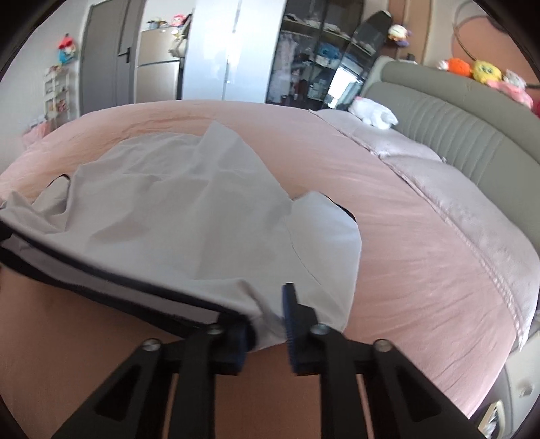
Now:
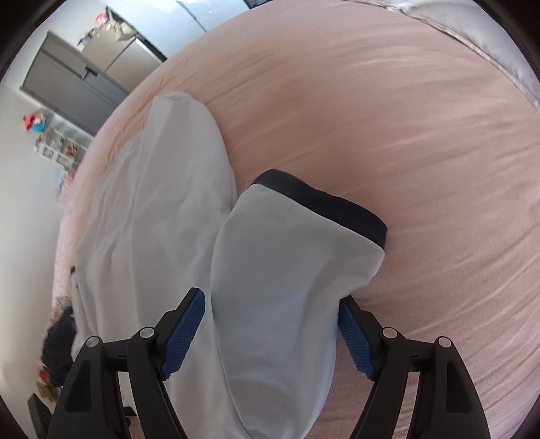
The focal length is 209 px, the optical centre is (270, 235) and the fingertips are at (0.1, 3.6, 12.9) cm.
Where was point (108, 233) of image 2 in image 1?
[144, 171]
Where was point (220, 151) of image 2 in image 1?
[270, 173]
